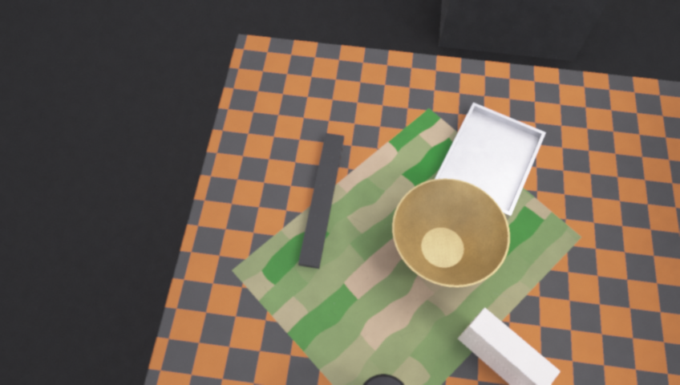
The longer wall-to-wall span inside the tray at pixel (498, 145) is 16.6 cm.
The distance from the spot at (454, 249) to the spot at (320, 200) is 22.8 cm.
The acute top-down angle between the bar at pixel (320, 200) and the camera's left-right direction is 81°.
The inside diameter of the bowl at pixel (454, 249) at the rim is 16.8 cm.
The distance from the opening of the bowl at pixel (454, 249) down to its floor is 7.2 cm.
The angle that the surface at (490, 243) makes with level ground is 55°.
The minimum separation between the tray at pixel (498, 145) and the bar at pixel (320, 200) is 16.0 cm.
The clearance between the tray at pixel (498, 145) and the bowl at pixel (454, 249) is 3.4 cm.
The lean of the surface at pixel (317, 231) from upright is 90°.
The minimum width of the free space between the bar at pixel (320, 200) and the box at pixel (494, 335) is 23.2 cm.
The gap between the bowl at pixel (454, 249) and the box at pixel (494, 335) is 3.6 cm.
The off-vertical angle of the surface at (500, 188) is 90°.
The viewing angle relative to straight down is 26°.
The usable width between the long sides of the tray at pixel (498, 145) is 12.4 cm.
